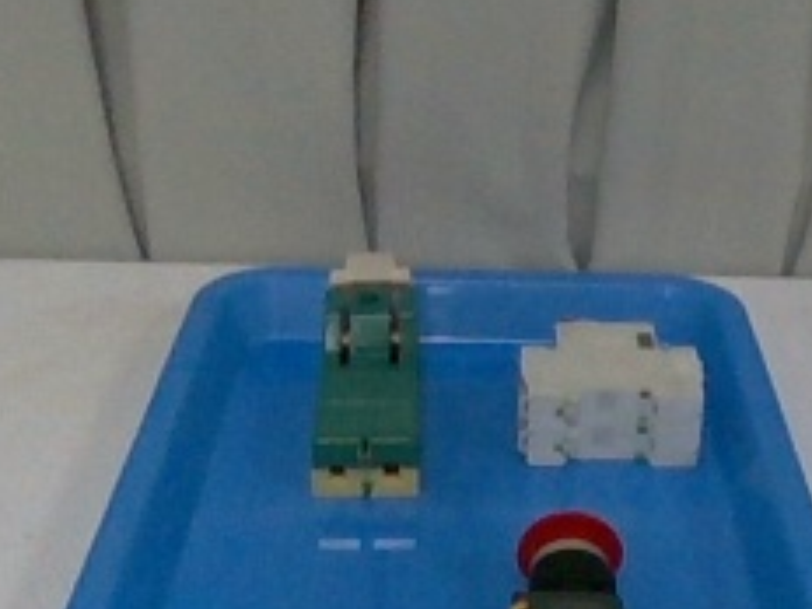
In a horizontally flipped copy of this photo, is the white component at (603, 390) to the left or right of the green terminal block at (372, 344)?
[A] left [B] right
A

Splitting the picture with one vertical line so the green terminal block at (372, 344) and the white component land on different sides, which side gets the green terminal block at (372, 344): left or right?
[A] left [B] right
A

